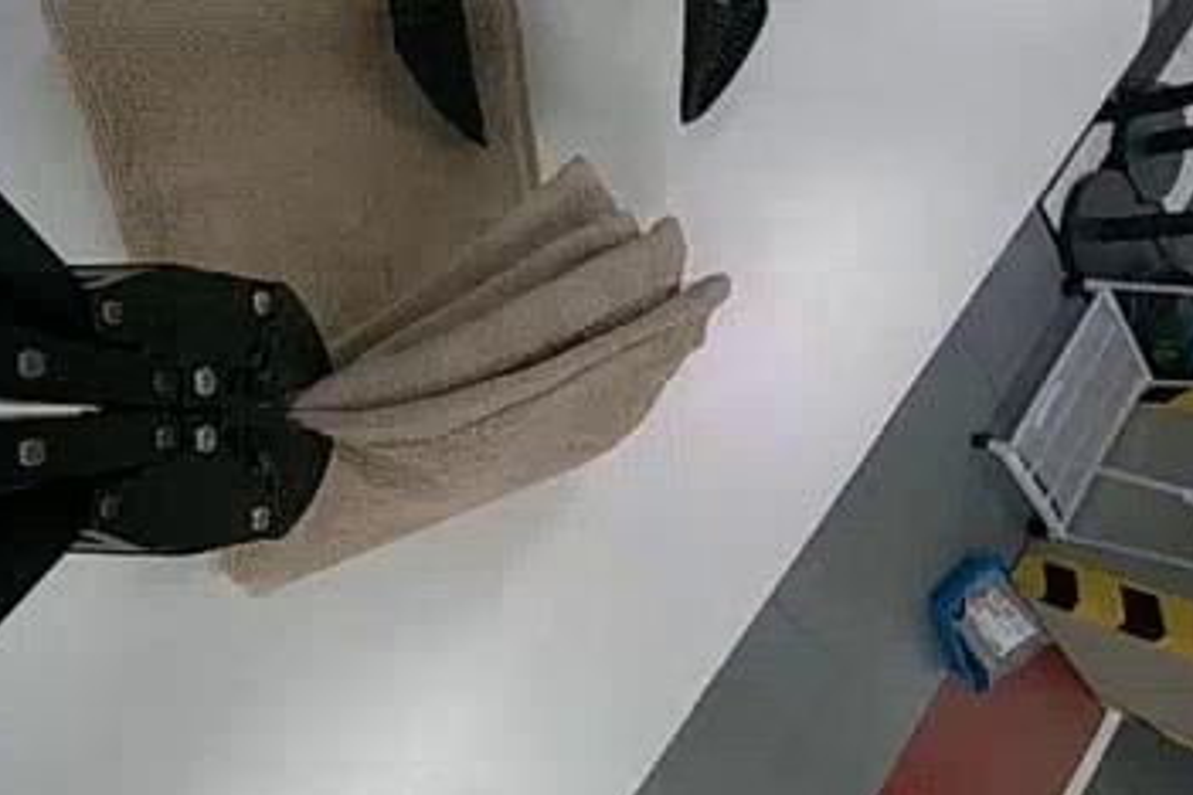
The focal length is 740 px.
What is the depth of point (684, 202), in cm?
40.5
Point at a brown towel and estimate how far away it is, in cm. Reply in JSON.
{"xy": [294, 174], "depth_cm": 30.4}
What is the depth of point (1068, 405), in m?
1.907
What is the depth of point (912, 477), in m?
1.788
